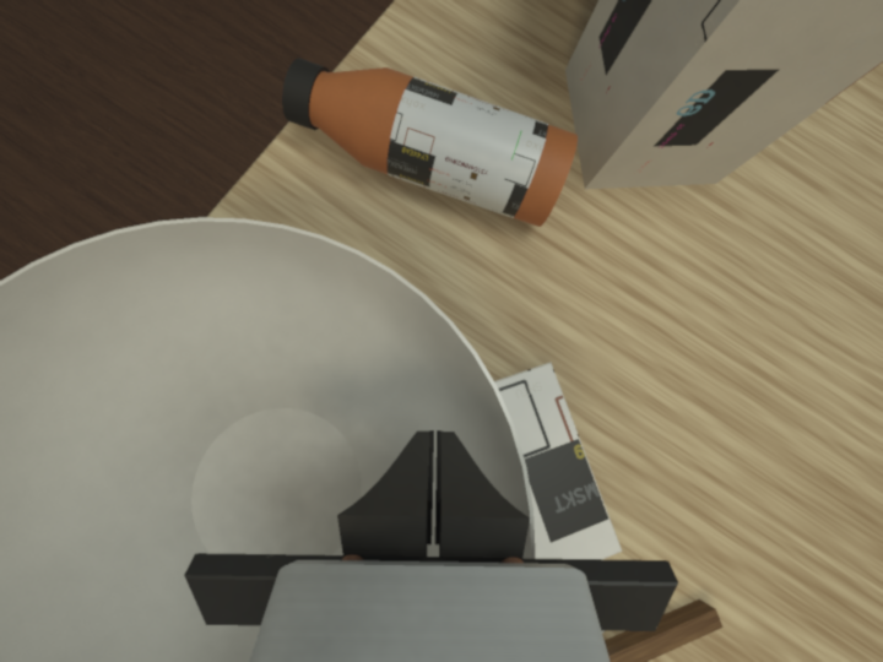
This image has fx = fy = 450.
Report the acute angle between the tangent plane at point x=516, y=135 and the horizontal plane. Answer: 1 deg.
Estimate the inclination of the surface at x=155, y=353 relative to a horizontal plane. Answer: 50 deg.
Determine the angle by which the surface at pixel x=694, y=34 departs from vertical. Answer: 0 deg.
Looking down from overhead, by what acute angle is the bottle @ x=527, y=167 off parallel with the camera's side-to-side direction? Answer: 18 deg.
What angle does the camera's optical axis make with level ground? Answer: 78 deg.
